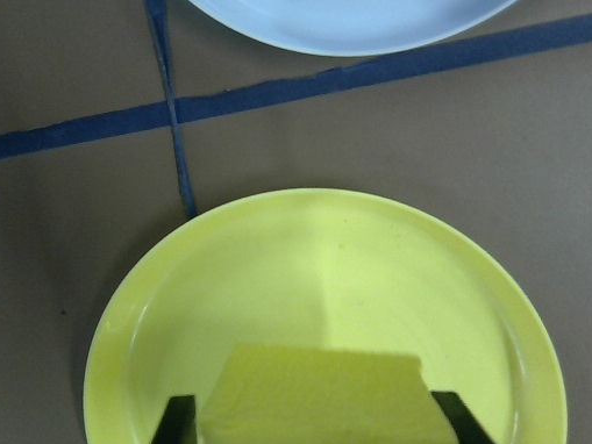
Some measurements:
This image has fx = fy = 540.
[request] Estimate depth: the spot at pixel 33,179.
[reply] 0.231 metres from the camera.
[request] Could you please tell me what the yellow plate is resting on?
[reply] The brown surface
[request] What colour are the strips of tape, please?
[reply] The strips of tape are dark blue.
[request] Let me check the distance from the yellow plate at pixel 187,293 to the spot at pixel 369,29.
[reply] It's about 0.130 metres.
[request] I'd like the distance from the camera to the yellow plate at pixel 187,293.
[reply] It's roughly 0.229 metres from the lens.
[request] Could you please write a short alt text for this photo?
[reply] Two plates rest on a brown surface marked with crossing strips of tape, seen from a gripper's camera.
